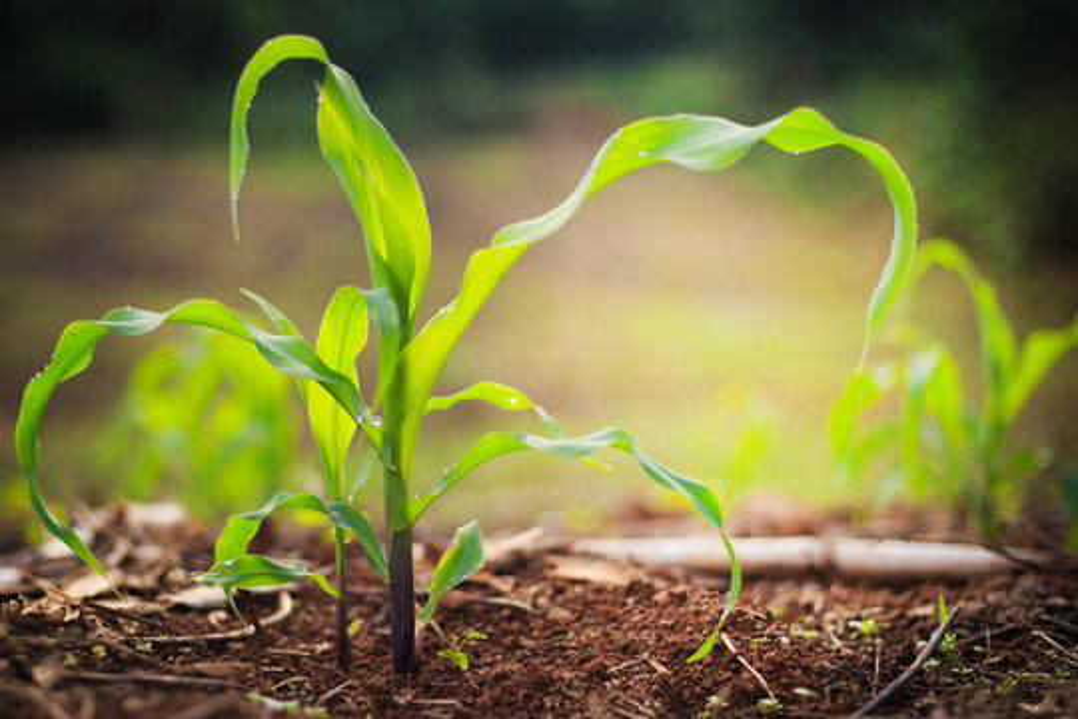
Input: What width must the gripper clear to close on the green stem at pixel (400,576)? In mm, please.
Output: about 11 millimetres
